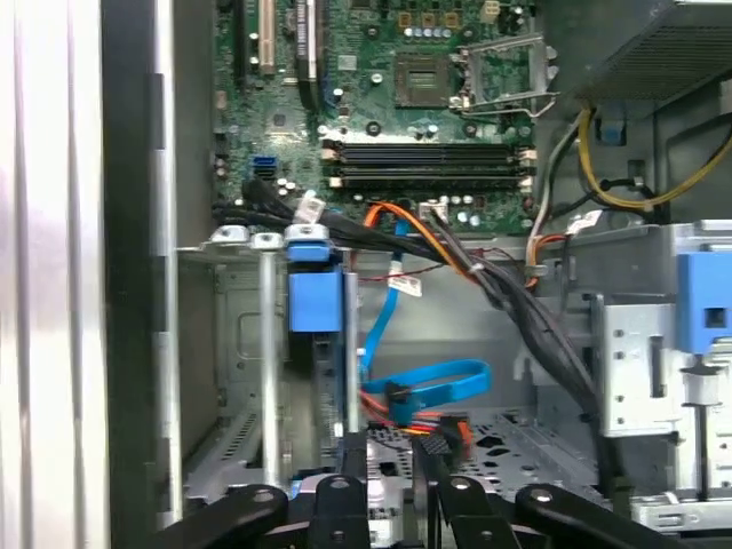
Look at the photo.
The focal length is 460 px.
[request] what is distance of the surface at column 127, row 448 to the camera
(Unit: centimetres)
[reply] 18.1 centimetres
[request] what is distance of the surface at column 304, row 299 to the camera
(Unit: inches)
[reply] 7.9 inches
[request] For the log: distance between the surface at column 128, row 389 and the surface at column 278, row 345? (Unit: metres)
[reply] 0.063 metres
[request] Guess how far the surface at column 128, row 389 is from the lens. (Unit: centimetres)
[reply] 18.1 centimetres
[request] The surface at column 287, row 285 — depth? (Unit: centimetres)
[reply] 20.7 centimetres
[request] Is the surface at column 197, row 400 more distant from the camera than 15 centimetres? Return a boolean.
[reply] True
